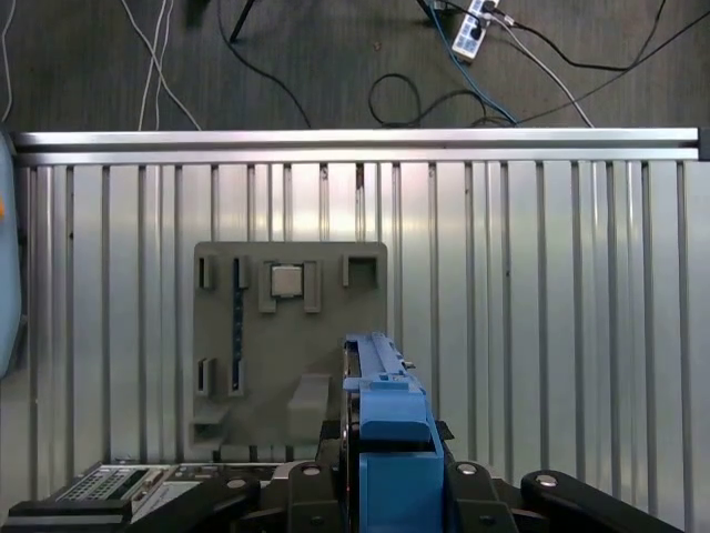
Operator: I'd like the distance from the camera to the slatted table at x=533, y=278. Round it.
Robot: 48 cm
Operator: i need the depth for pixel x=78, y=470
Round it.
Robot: 47 cm
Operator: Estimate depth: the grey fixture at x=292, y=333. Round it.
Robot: 47 cm
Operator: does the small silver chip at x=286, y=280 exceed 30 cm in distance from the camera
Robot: Yep
